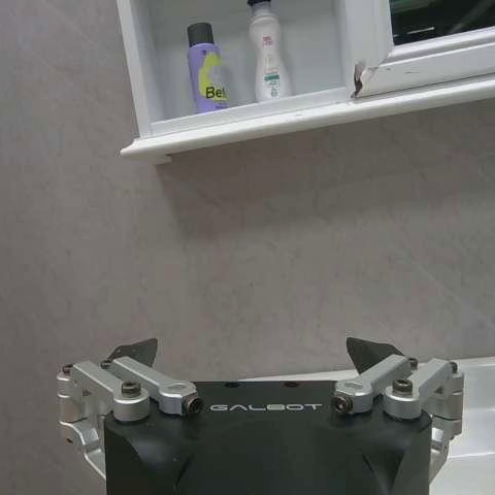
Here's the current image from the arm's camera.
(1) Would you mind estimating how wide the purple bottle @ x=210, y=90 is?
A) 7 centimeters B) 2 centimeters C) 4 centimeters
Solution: C) 4 centimeters
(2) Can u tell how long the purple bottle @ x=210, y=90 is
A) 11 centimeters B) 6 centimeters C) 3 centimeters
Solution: A) 11 centimeters
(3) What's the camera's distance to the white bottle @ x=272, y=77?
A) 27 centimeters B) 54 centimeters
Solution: B) 54 centimeters
